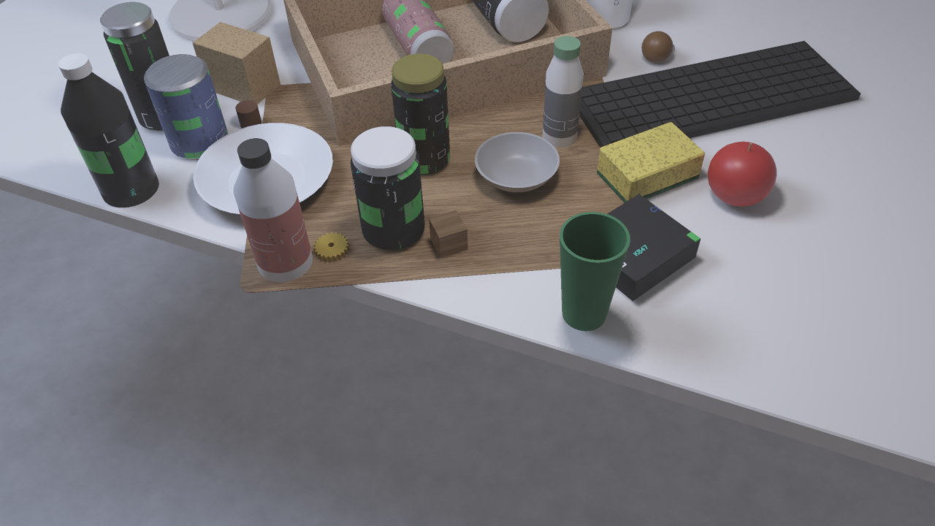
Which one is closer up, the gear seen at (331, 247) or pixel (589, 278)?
pixel (589, 278)
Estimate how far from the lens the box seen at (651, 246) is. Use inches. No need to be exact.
33
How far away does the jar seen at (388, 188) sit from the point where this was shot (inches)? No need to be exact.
32
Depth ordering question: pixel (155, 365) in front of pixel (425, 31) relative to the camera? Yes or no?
No
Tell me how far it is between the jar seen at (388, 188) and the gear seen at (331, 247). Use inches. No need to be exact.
5
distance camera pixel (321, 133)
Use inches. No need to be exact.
41
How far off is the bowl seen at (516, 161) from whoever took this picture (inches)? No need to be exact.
39
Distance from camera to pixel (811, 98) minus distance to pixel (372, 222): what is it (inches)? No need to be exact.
7
